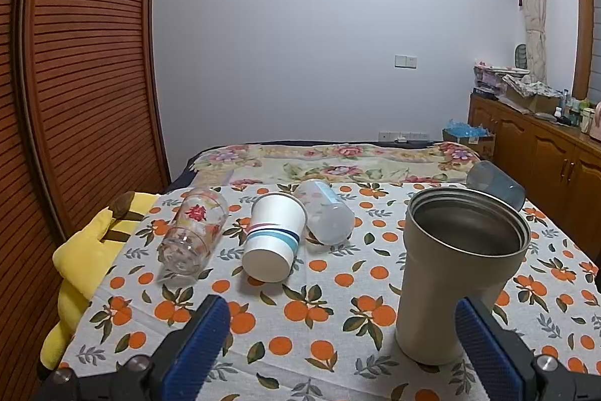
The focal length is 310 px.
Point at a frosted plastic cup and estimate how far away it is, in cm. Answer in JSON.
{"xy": [326, 214], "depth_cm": 36.3}
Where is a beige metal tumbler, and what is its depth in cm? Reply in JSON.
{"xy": [452, 277], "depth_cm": 17.5}
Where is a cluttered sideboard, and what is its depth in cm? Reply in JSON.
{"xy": [571, 161], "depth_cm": 128.0}
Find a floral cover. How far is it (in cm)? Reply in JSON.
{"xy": [337, 167], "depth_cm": 129.5}
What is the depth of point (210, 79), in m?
1.918
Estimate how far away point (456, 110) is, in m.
2.289
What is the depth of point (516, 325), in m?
0.272
